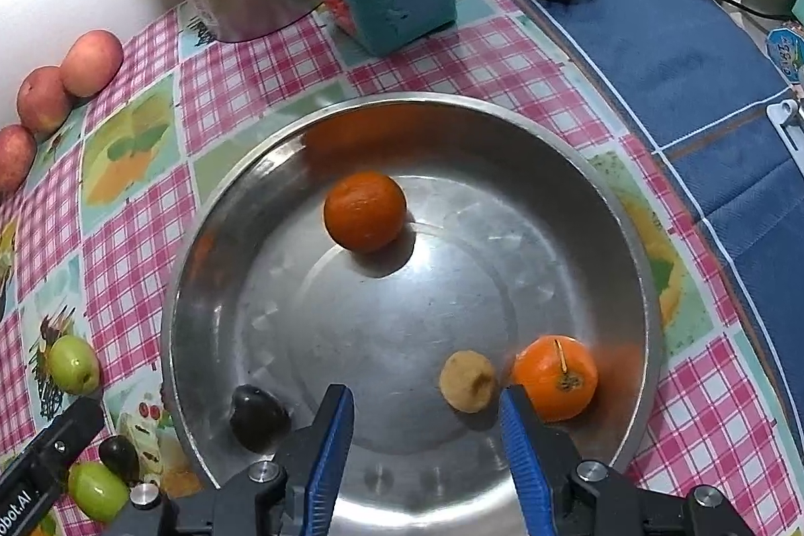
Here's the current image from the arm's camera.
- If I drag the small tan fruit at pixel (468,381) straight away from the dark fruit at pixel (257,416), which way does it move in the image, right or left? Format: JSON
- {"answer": "right"}
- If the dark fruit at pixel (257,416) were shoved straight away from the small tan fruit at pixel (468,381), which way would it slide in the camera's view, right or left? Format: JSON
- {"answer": "left"}
